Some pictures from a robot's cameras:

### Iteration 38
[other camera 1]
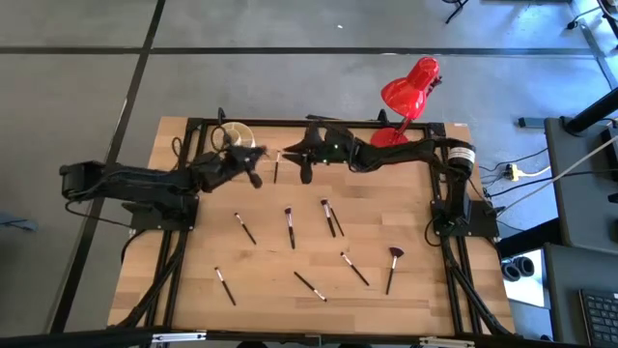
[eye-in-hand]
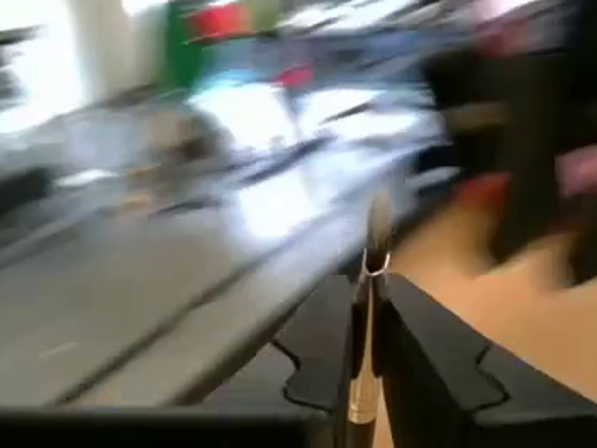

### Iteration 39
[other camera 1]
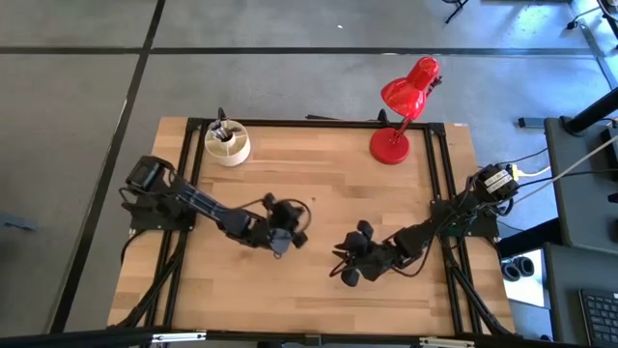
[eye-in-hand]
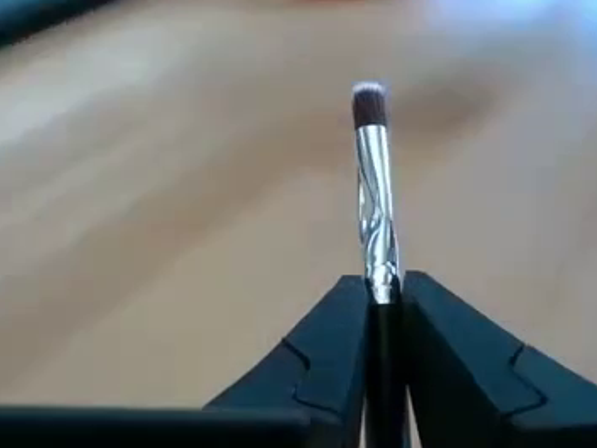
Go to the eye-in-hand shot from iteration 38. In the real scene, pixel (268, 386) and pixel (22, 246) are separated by 3.09m, point to point.
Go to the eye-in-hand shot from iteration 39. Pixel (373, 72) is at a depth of 0.36m.
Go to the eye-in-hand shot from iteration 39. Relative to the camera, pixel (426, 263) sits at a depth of 0.25m.
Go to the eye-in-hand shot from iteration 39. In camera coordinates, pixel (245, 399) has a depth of 0.06m.
